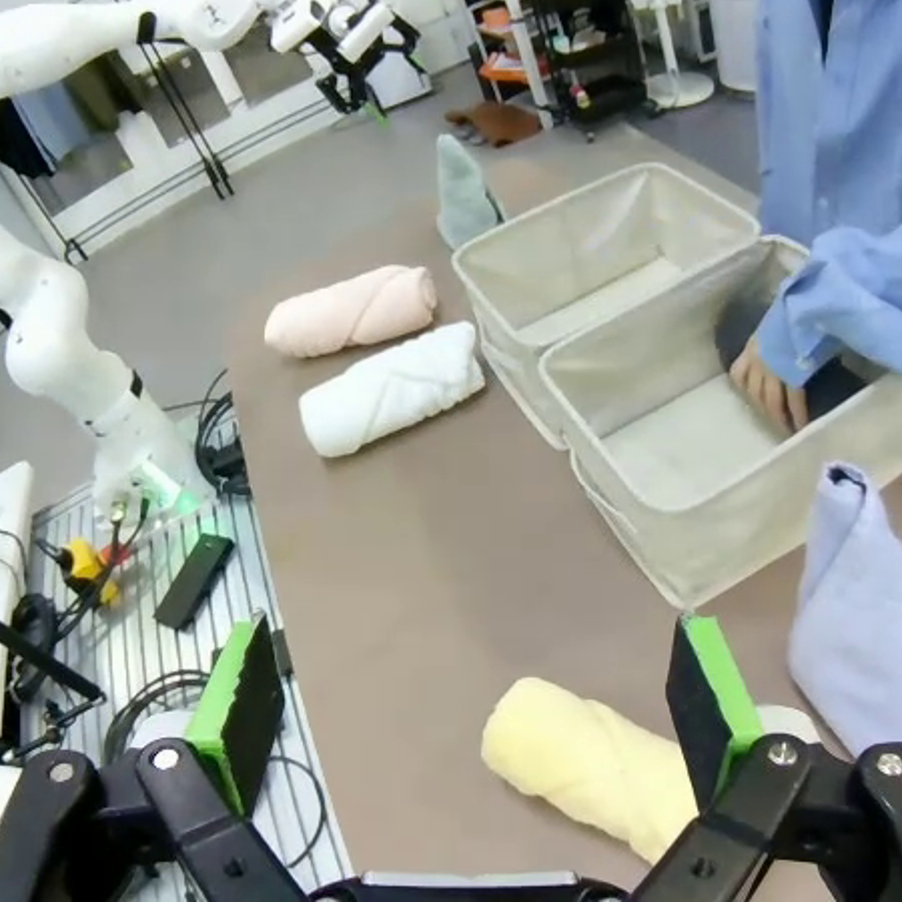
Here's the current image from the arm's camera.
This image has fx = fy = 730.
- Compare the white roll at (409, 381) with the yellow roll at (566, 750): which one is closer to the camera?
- The yellow roll.
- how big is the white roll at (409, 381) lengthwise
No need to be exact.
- 20 centimeters.
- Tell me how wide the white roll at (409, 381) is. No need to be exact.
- 9 centimeters.
